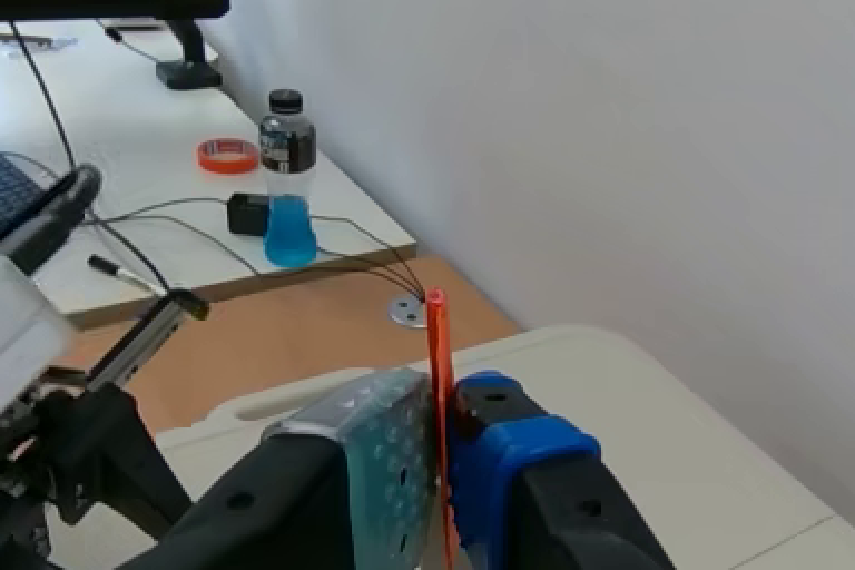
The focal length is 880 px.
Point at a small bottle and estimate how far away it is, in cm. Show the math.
Position in the image: (286, 134)
Endpoints: (287, 90), (290, 265)
Span in pixels = √((290 − 287)² + (265 − 90)²) = 175 px
Real span ≈ 22.7 cm
Depth = focal length × real span / span in pixels = 880 × 22.7 / 175 = 114.1 cm
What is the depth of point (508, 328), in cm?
112.5
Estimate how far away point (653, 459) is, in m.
0.625
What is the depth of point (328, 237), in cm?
121.7
